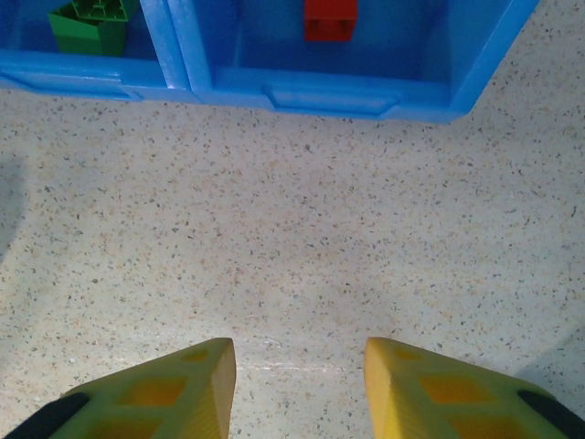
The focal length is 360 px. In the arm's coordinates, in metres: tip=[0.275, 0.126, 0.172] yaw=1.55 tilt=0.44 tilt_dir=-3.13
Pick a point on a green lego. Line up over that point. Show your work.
Green lego: at (78, 36)
Spot straight below the gripper: (301, 266)
Offset right in the image ≈ -0.137 m
Offset up in the image ≈ 0.150 m
Image right, in the arm's axes = (cos(yaw), sin(yaw)) = (cos(1.55), sin(1.55)) = (0.021, 1.000)
Image up, in the arm's axes = (-sin(yaw), cos(yaw)) = (-1.000, 0.021)
Move = offset right * image right + offset up * image up = -0.137 * (0.021, 1.000) + 0.150 * (-1.000, 0.021) = (-0.153, -0.134) m
Target = tip + move = (0.275, 0.126) + (-0.153, -0.134) = (0.122, -0.008) m
Distance to move = sqrt((-0.153)^2 + (-0.134)^2) = 0.203 m
Already lined up (within 0.02 m)? 0.203 >= 0.02, so no
